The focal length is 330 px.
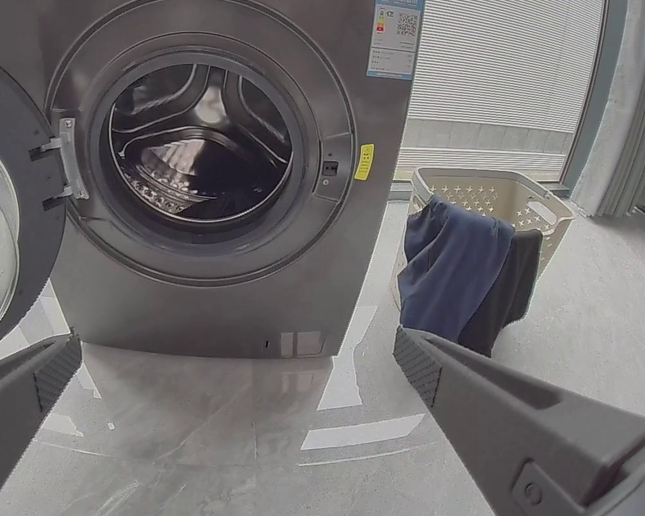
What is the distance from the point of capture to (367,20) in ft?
1.12

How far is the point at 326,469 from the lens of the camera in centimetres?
59.0

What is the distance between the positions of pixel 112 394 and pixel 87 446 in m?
0.12

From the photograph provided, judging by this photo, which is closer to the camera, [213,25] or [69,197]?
[213,25]

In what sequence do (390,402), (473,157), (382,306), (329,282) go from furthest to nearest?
(473,157), (382,306), (390,402), (329,282)

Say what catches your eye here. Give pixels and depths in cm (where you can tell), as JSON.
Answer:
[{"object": "washing machine", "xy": [204, 126]}, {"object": "blue garment", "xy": [451, 266], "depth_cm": 66.1}, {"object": "laundry basket", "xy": [512, 196], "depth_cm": 91.8}]

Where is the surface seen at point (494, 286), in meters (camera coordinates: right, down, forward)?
(0.361, 0.072, 0.707)

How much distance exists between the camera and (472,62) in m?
1.20

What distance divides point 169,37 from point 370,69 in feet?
0.84

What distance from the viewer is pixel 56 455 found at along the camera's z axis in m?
0.46

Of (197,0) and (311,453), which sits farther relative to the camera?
(311,453)

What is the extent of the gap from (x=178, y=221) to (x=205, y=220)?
4.6 cm

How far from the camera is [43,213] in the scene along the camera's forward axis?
34.4 cm

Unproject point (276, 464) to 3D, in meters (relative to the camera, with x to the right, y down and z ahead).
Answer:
(-0.063, 0.376, 0.579)

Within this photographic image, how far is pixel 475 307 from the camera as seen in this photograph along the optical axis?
0.72 m

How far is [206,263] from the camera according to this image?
1.750 feet

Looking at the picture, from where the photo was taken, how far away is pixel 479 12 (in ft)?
3.51

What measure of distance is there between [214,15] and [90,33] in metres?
0.16
